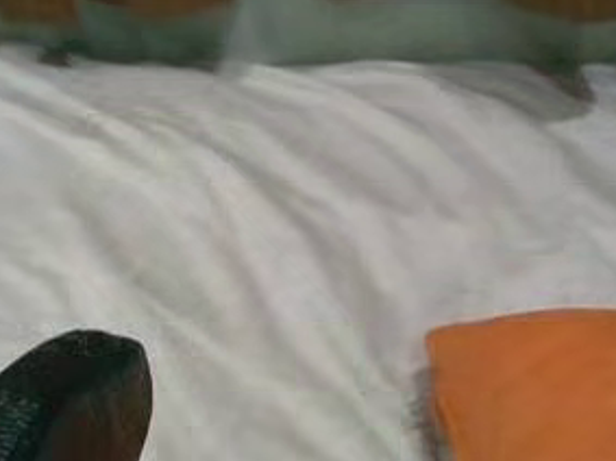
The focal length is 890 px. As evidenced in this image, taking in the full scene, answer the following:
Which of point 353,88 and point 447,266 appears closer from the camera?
point 447,266

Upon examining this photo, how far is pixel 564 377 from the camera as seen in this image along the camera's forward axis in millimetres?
413

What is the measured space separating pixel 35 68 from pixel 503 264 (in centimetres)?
52.3

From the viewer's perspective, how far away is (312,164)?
0.765 m

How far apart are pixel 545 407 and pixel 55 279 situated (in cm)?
38.2

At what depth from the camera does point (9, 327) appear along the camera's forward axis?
604 millimetres

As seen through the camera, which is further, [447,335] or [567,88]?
[567,88]

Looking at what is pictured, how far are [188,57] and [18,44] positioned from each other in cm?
17.2

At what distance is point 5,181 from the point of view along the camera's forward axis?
755 millimetres

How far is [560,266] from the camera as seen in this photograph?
63.7 cm

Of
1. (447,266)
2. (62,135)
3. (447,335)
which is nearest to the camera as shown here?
(447,335)

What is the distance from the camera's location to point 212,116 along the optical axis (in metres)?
0.832

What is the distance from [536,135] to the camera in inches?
31.18

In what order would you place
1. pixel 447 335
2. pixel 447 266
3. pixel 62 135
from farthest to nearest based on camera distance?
pixel 62 135 > pixel 447 266 > pixel 447 335

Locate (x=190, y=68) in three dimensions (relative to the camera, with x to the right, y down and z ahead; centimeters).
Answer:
(-11.7, -16.3, 92.0)

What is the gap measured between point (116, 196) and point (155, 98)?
16.5cm

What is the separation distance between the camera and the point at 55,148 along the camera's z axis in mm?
795

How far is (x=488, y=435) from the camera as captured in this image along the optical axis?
0.402 metres

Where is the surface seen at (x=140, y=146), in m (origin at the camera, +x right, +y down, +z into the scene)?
(-0.144, -0.071, 0.785)

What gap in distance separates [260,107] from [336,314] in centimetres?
31.0

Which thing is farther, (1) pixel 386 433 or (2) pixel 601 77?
(2) pixel 601 77

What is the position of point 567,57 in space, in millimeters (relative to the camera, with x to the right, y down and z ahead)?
(268, -178, 909)

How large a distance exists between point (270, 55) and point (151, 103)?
157 mm
